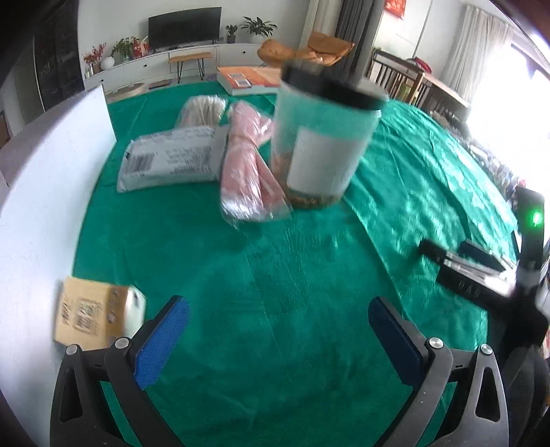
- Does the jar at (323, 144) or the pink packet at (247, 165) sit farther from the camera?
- The pink packet.
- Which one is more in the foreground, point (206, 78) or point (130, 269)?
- Point (130, 269).
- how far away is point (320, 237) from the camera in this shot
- About 0.181 m.
